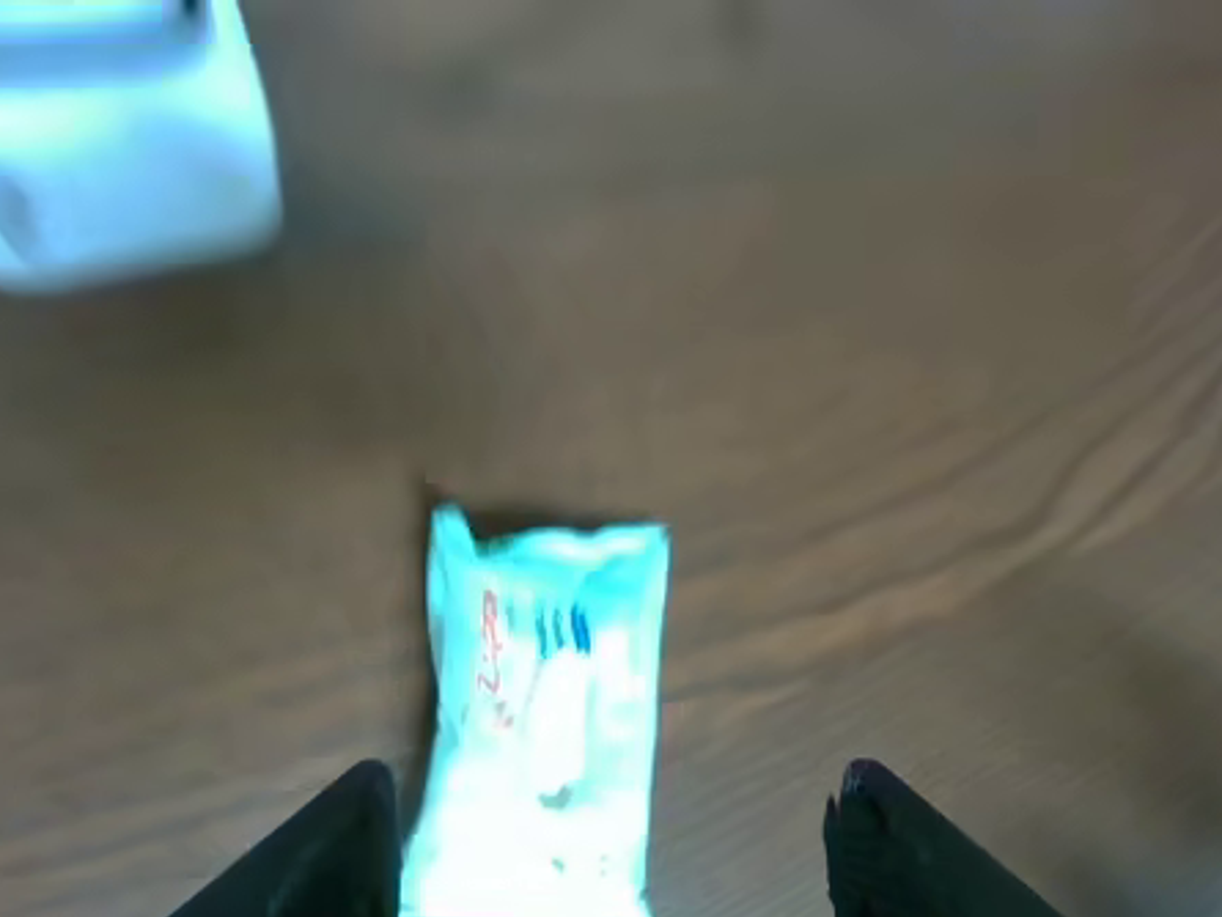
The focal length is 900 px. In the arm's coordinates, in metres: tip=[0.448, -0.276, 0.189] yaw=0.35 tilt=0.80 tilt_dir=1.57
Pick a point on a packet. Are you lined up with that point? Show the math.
Packet: pixel (542, 720)
Going straight down, the gripper lands at: (388, 773)
Gap right in the picture ~ 0.038 m
Gap up in the picture ~ 0.015 m
Picture right, in the arm's axes = (cos(yaw), sin(yaw)) = (cos(0.35), sin(0.35)) = (0.939, 0.343)
Picture up, in the arm's axes = (-sin(yaw), cos(yaw)) = (-0.343, 0.939)
Move = gap right * picture right + gap up * picture up = 0.038 * (0.939, 0.343) + 0.015 * (-0.343, 0.939) = (0.031, 0.027) m
Goal = tip + move = (0.448, -0.276) + (0.031, 0.027) = (0.479, -0.249) m
Distance to move = sqrt(0.031**2 + 0.027**2) = 0.041 m
Lined up (within 0.02 m)? 0.041 >= 0.02, so no
